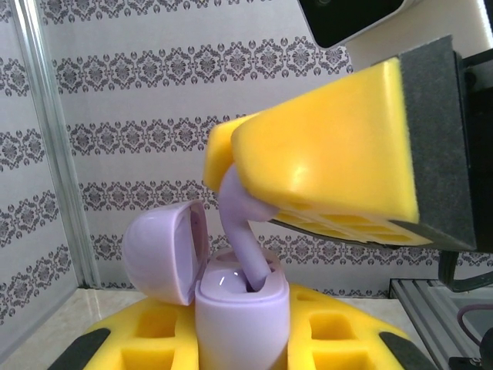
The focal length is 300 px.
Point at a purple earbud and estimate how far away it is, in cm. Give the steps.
Position in the image: (242, 231)
Opposite edges: (227, 236), (275, 213)
Size in the image = sqrt((275 - 227)^2 + (236 - 213)^2) = 53 px
Actual size: about 1.3 cm
Depth = focal length * actual size / size in the image = 300 * 1.3 / 53 = 7.4 cm
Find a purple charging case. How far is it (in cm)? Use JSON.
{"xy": [242, 324], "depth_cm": 5.7}
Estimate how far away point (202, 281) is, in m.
0.066
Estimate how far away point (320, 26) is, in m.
0.129
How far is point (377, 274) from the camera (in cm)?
66.3
